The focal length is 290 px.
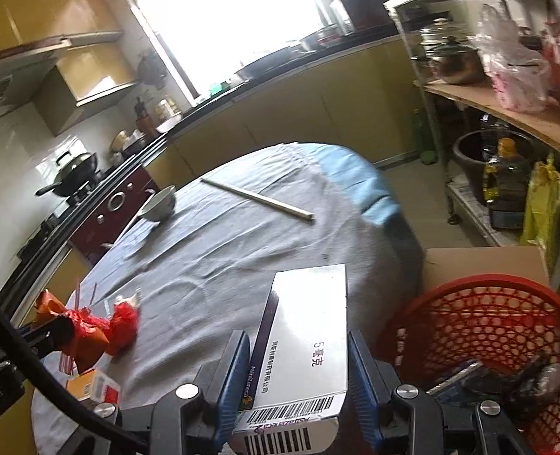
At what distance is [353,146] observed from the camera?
149.8 cm

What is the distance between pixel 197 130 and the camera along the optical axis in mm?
1516

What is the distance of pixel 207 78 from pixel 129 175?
1209mm

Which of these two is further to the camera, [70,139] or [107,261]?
[70,139]

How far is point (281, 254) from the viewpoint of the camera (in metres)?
0.346

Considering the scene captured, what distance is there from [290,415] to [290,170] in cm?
50.1

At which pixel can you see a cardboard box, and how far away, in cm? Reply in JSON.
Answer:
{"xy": [484, 264], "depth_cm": 36.8}

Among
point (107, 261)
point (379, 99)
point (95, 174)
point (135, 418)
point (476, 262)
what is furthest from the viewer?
point (379, 99)

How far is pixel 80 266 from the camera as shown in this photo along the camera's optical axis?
0.774 metres

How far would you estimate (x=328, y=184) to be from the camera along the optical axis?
379 millimetres

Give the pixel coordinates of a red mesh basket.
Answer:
(499,287)

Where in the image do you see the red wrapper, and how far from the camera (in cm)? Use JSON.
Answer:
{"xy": [124, 323], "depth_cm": 34.8}

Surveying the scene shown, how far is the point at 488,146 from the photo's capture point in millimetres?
718

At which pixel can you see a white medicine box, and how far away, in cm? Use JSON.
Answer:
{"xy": [304, 330], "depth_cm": 11.8}

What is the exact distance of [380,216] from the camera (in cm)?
29.7

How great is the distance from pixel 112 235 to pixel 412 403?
1105mm

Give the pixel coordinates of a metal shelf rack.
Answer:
(522,120)

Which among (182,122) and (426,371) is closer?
(426,371)

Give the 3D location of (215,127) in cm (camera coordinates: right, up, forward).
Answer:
(-35.7, 56.0, 150.3)

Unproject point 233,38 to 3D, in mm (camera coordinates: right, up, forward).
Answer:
(-344, 1382, 1742)

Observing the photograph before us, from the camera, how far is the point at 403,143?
4.798ft

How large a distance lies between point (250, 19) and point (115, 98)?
1.108 m
